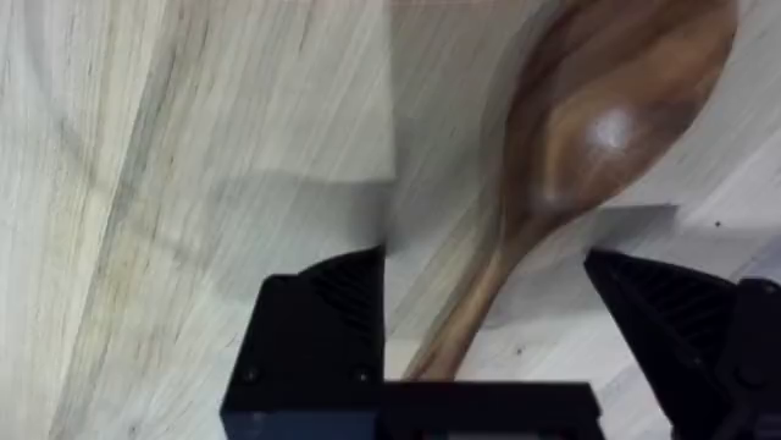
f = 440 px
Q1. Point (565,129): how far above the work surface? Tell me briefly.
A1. It's 19 millimetres up.

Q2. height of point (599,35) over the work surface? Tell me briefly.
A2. It's 17 millimetres up.

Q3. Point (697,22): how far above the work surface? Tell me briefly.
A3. It's 18 millimetres up.

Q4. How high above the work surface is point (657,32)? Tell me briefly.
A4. It's 17 millimetres up.

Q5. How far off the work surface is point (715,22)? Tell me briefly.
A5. Its height is 18 millimetres.

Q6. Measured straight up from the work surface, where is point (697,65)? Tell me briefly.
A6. Its height is 18 millimetres.

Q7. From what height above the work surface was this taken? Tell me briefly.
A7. The camera is at 173 millimetres.

